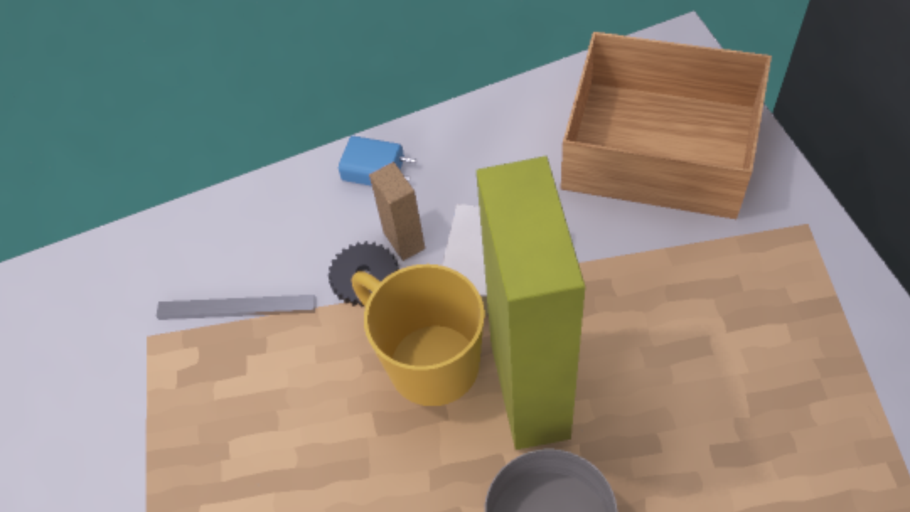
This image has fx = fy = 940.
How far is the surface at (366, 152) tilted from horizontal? 0 deg
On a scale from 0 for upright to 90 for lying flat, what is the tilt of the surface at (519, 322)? 0 deg
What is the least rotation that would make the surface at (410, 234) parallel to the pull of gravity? 0 deg
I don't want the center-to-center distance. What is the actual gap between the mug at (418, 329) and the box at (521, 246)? 0.004 m
